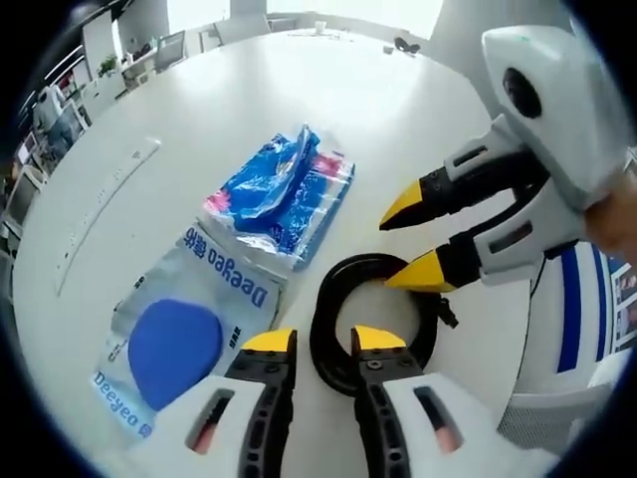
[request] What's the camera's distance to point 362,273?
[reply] 6.3 inches
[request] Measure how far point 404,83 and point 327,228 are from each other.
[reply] 20.5 inches
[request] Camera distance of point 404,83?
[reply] 16.8 inches
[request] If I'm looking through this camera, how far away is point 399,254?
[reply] 7.2 inches
